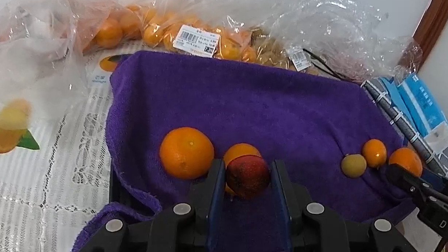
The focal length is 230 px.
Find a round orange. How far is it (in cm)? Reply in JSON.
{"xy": [187, 152], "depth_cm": 15.1}
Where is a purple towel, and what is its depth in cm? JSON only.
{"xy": [307, 121], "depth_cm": 27.1}
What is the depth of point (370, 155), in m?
0.238
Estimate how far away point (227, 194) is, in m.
0.163
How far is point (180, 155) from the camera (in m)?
0.149
